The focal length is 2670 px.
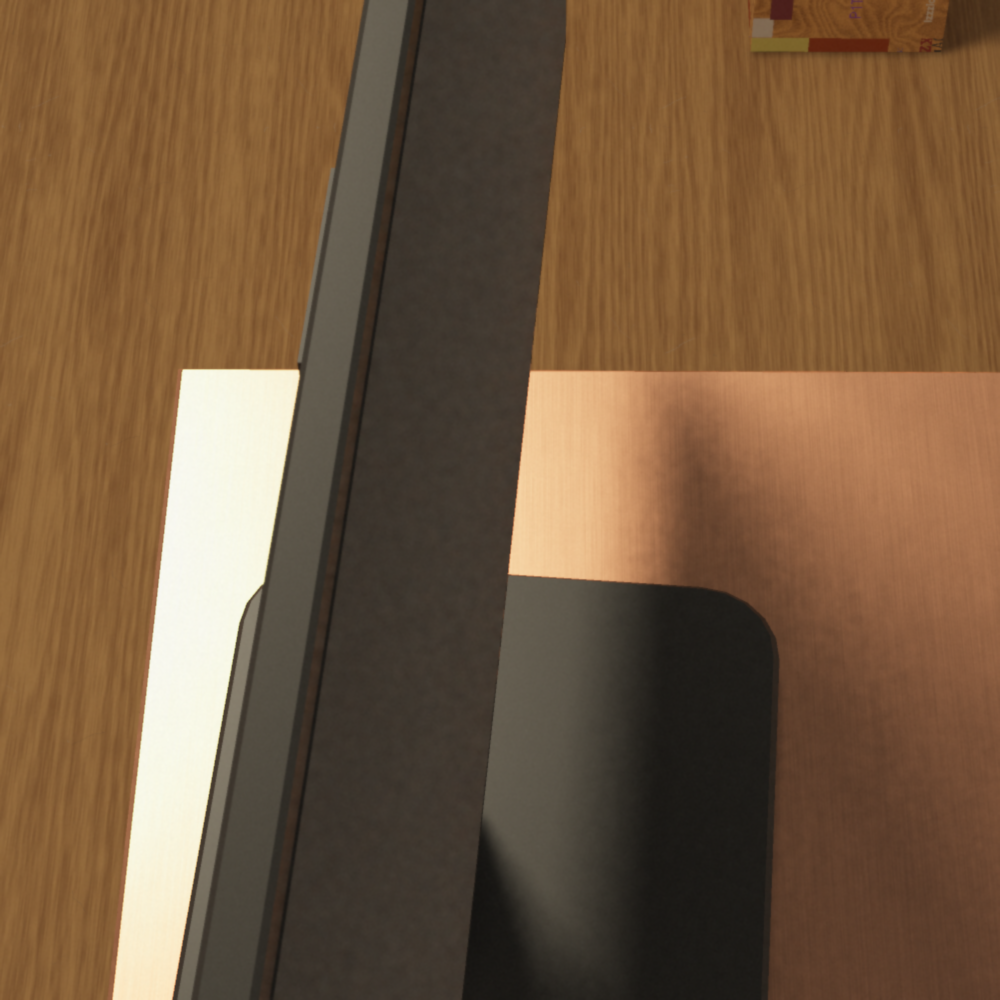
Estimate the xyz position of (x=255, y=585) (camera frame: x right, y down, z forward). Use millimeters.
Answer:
(-79, 28, 859)

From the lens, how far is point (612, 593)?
84.3cm

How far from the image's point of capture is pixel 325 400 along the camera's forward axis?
36.6 centimetres

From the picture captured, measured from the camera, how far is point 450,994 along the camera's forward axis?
62.3 centimetres

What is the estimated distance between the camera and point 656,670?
82.6 cm

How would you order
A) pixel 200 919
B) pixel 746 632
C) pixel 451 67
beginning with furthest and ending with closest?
pixel 746 632
pixel 200 919
pixel 451 67

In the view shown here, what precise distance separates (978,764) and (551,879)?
0.455 ft

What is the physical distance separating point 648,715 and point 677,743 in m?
0.013

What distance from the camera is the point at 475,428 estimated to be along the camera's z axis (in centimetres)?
58.7

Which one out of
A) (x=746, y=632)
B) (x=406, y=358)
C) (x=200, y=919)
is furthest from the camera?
(x=746, y=632)

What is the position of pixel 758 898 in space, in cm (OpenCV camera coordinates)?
(7.5, 11.6, 77.9)

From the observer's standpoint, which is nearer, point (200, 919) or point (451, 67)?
point (451, 67)

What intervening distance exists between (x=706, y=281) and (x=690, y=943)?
1379 millimetres

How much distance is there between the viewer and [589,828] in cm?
79.3

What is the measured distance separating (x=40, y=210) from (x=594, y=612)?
1414 millimetres

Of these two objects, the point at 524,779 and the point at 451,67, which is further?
the point at 524,779

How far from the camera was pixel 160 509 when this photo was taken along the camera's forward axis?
6.521 ft

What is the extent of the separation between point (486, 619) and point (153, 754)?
19.5 centimetres

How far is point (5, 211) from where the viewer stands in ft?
7.110

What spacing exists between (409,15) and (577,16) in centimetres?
191.3

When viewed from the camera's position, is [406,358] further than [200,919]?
No

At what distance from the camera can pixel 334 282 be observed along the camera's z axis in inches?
14.91

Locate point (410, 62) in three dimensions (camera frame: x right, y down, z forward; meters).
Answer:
(-0.014, -0.068, 0.412)
